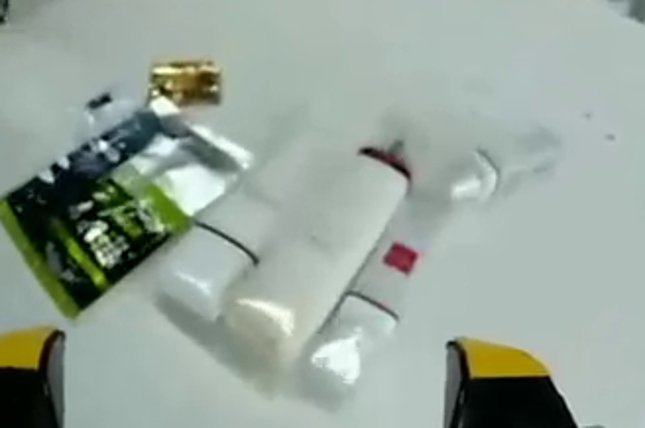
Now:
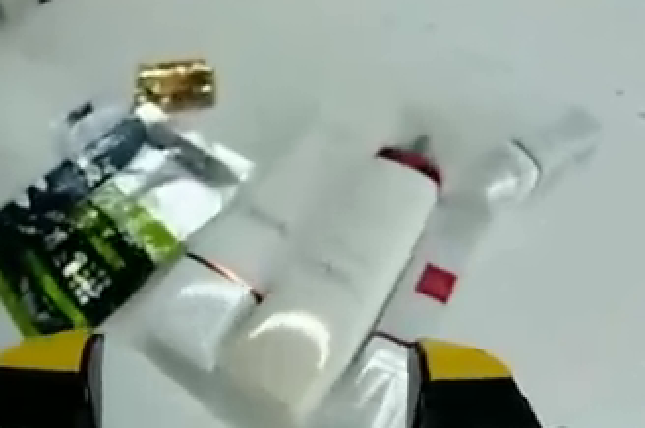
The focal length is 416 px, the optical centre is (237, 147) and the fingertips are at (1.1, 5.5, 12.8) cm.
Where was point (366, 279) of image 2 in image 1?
[342, 251]
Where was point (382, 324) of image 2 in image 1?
[355, 287]
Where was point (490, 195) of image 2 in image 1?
[455, 194]
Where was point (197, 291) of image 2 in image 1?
[203, 256]
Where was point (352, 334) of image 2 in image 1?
[331, 294]
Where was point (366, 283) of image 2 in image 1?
[343, 254]
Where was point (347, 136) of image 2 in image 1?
[334, 135]
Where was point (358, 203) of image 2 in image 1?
[338, 190]
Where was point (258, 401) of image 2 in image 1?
[252, 347]
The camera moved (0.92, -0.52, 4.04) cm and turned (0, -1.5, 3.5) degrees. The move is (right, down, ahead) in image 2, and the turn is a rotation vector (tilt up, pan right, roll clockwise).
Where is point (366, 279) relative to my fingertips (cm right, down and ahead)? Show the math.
Same point in image 1: (342, 251)
Lens distortion: too large to triangulate
Depth ≈ 14.8 cm
Right of the camera ≈ 4.9 cm
Down from the camera ≈ 5.1 cm
From the fingertips = (right, down, depth) - fingertips = (4.9, 5.1, 14.8) - (1.1, 5.5, 12.8) = (3.8, -0.4, 2.0) cm
Would the fingertips close on that exact spot? no
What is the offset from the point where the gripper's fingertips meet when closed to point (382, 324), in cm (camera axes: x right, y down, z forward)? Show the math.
Same point in image 1: (355, 287)
Lens distortion: too large to triangulate
Depth ≈ 13.8 cm
Right of the camera ≈ 5.4 cm
Down from the camera ≈ 6.6 cm
From the fingertips = (right, down, depth) - fingertips = (5.4, 6.6, 13.8) - (1.1, 5.5, 12.8) = (4.3, 1.1, 1.0) cm
Would the fingertips close on that exact spot? maybe
